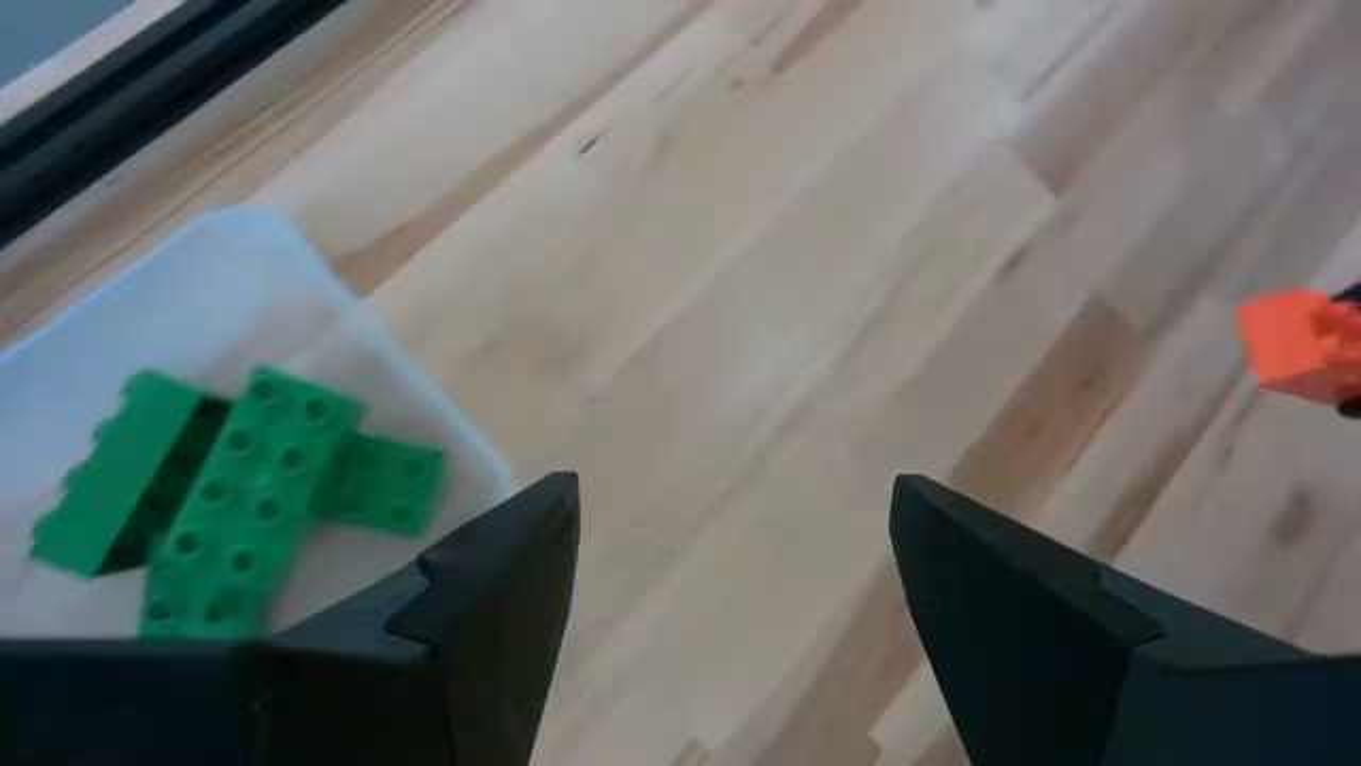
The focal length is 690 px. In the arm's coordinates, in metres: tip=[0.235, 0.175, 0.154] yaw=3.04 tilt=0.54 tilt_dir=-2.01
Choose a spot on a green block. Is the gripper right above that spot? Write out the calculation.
Green block: pixel (224, 556)
Where the gripper would land: (630, 502)
Error right in the picture ~ -0.128 m
Error up in the picture ~ -0.016 m
Picture right, in the arm's axes = (cos(yaw), sin(yaw)) = (cos(3.04), sin(3.04)) = (-0.995, 0.101)
Picture up, in the arm's axes = (-sin(yaw), cos(yaw)) = (-0.101, -0.995)
Move = error right * picture right + error up * picture up = -0.128 * (-0.995, 0.101) + (-0.016) * (-0.101, -0.995) = (0.129, 0.003) m
Goal = tip + move = (0.235, 0.175) + (0.129, 0.003) = (0.364, 0.178) m
Distance to move = sqrt(0.129**2 + 0.003**2) = 0.129 m
Lined up (within 0.02 m)? 0.129 >= 0.02, so no
